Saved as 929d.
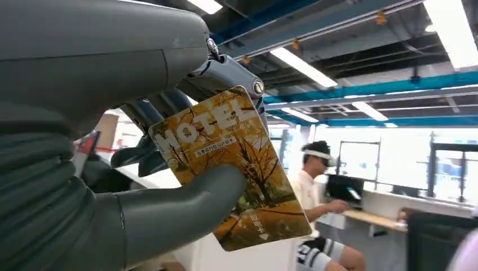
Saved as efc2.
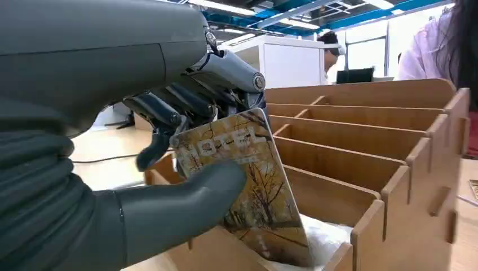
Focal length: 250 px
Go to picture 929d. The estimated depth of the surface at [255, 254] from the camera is 37 centimeters.
